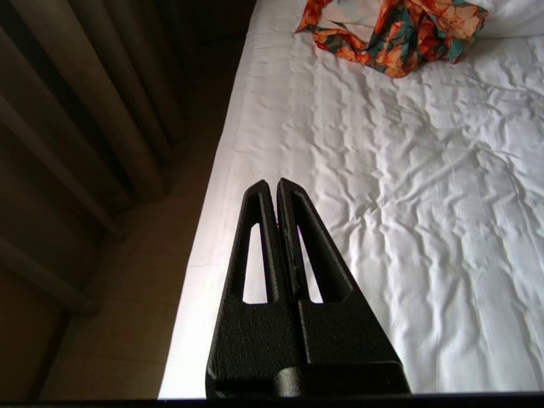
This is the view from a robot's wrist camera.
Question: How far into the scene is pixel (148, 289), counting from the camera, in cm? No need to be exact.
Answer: 134cm

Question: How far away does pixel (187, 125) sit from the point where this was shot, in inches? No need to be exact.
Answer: 70in

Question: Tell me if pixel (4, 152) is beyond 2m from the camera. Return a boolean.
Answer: false

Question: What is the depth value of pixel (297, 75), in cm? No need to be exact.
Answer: 96cm

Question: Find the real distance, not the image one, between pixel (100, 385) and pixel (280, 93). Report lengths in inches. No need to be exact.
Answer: 43in

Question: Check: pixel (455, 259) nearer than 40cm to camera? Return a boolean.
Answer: false

